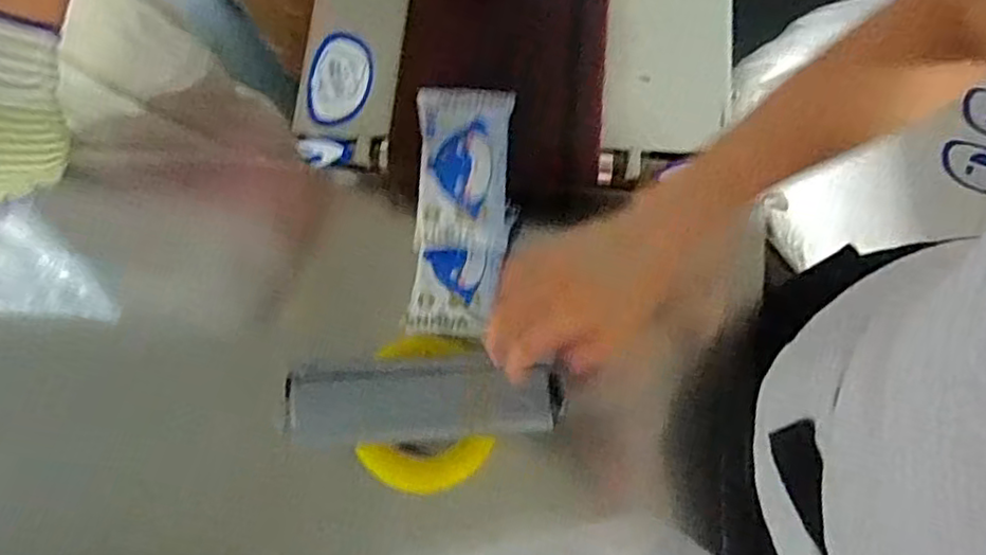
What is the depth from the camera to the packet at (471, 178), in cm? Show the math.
Edges: (466, 87), (463, 248)
Actual size across the view ≈ 14.9 cm
Apparent size = √((466 − 463)² + (248 − 87)²) = 161 px
Focal length ≈ 680 px
Distance = focal length × actual size ÷ apparent size = 680 × 14.9 ÷ 161 = 62.9 cm
